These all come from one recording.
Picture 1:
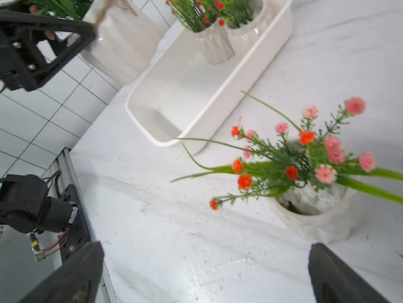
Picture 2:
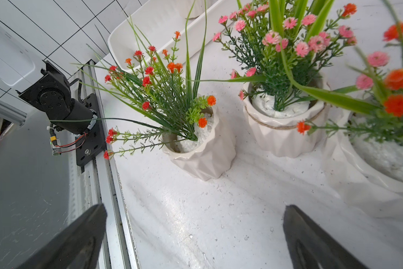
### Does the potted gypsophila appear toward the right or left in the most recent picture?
Right

